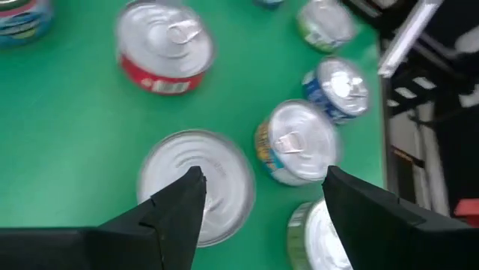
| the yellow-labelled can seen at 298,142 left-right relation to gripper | right |
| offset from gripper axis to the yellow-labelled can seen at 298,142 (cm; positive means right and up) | 4.5, -3.1 |
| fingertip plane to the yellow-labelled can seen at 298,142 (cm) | 12.6 |
